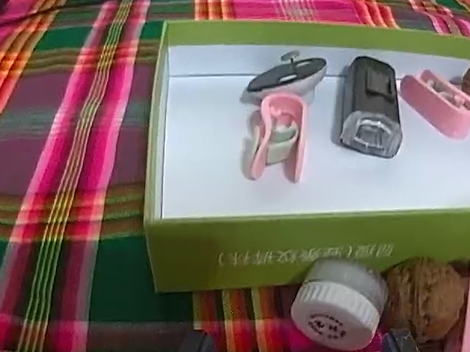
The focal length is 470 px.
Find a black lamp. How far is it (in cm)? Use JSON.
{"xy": [370, 114], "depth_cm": 20.5}
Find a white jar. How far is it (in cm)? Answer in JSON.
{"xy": [339, 307], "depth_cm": 13.2}
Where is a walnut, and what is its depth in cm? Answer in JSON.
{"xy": [424, 304], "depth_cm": 14.1}
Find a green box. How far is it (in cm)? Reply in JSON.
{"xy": [268, 254], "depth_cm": 14.5}
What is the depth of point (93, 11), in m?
0.305
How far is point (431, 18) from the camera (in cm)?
36.0
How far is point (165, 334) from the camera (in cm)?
14.5
